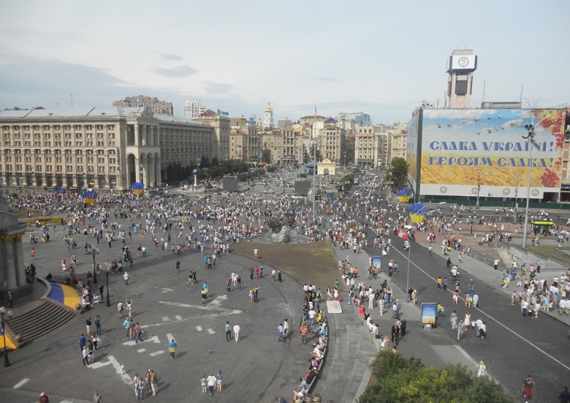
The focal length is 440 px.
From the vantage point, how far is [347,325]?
2292 cm

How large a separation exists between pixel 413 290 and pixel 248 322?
1080 centimetres

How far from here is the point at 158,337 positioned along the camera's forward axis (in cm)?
2122

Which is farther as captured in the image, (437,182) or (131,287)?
(437,182)

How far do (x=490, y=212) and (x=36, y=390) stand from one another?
62.7 meters

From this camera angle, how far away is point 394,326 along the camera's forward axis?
2092cm

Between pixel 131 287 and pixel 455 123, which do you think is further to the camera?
pixel 455 123

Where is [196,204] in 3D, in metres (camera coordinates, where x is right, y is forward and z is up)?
(-13.82, 68.56, -0.42)

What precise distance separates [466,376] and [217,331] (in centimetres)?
1307

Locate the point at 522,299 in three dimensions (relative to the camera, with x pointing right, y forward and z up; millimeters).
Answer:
(13578, 25109, -5583)

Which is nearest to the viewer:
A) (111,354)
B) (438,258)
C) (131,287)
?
(111,354)

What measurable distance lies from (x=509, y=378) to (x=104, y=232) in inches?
1585

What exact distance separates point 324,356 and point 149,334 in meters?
8.68

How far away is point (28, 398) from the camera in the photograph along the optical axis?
52.7ft

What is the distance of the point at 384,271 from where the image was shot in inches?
1305

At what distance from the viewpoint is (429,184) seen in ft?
242

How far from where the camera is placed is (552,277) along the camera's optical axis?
32000 millimetres

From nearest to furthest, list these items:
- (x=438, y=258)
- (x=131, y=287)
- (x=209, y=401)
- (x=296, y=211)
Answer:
(x=209, y=401) < (x=131, y=287) < (x=438, y=258) < (x=296, y=211)

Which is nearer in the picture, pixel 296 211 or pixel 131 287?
pixel 131 287

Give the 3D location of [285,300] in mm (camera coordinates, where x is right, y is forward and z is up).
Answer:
(23, 26703, -6030)

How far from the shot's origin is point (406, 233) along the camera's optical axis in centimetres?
4597

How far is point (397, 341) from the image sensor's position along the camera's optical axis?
67.4 ft

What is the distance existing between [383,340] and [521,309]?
10105mm
